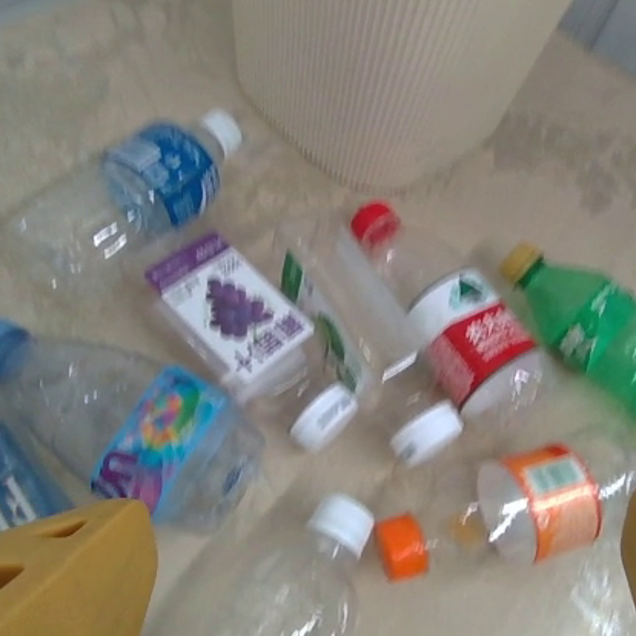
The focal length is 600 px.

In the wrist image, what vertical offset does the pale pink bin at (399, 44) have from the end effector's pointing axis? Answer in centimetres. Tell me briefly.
Roughly 5.3 centimeters up.
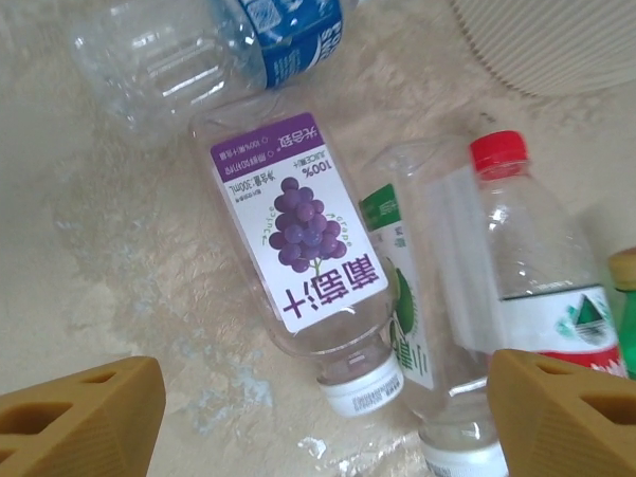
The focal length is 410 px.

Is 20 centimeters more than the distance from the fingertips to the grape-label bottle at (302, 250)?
Yep
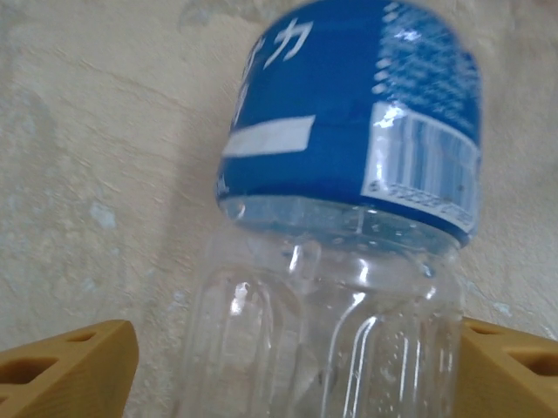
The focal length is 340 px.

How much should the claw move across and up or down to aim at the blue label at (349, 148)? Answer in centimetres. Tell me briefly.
Just 1.3 centimeters to the right and 5.3 centimeters up.
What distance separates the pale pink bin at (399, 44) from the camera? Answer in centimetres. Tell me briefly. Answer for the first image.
About 35.1 centimeters.
